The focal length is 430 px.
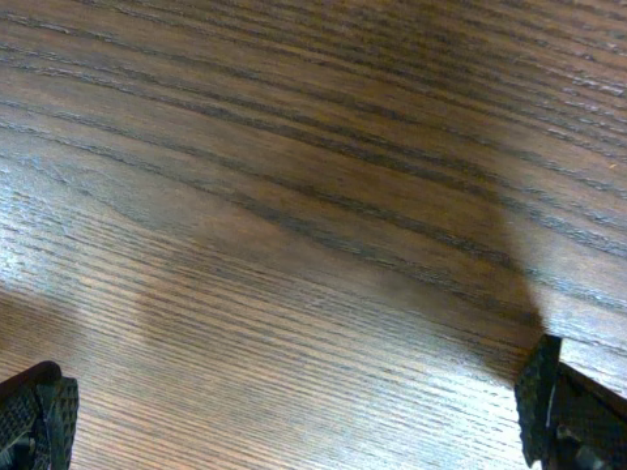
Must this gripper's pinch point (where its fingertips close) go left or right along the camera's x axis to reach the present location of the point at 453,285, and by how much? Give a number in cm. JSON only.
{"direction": "right", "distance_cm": 3.9}

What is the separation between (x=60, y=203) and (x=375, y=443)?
10.0 centimetres

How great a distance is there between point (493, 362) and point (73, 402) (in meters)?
0.09

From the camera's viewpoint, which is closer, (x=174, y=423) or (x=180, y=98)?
(x=180, y=98)

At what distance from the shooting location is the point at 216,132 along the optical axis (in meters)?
0.09

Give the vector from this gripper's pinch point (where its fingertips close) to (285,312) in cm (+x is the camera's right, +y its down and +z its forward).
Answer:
(0.2, -1.6, 0.6)

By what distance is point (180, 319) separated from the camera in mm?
102

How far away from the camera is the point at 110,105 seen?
8.4 centimetres

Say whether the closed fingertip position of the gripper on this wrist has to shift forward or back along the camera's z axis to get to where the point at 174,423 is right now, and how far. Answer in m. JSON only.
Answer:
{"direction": "forward", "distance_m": 0.020}

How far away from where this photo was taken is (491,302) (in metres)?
0.10

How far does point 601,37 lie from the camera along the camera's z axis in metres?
0.08

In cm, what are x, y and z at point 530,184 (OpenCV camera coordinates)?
(4.3, -1.0, 8.8)

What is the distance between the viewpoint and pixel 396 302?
0.10 meters

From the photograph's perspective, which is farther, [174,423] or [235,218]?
[174,423]

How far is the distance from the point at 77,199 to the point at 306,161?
0.173 ft

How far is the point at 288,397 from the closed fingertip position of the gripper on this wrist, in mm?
17

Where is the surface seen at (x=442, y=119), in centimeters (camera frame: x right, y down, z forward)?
(2.5, -2.2, 8.4)

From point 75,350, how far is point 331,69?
0.312 feet

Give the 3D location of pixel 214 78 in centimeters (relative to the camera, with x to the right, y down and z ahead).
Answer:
(-2.0, -3.1, 8.2)

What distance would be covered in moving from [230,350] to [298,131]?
0.06 metres

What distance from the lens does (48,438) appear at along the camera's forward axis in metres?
0.08

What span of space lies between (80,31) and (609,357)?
13.3 cm

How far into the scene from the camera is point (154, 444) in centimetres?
11.8

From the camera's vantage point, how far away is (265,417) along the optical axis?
0.369ft
